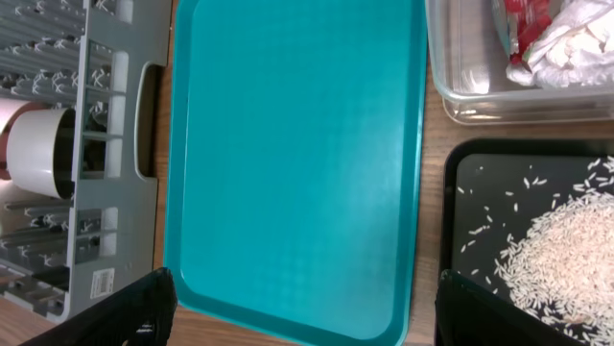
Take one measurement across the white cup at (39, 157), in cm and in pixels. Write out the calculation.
Physical span ≈ 9.9 cm
Endpoints: (39, 193), (41, 110)
Span in pixels = √((41 - 39)² + (193 - 110)²) = 83 px
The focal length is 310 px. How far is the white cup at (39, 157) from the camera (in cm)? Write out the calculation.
Depth = focal length × physical span / span in pixels = 310 × 9.9 / 83 = 37.0 cm
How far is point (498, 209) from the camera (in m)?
0.260
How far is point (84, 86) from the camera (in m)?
0.338
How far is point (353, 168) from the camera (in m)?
0.313
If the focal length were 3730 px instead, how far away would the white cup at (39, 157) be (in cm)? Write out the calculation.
Depth = focal length × physical span / span in pixels = 3730 × 9.9 / 83 = 444.9 cm
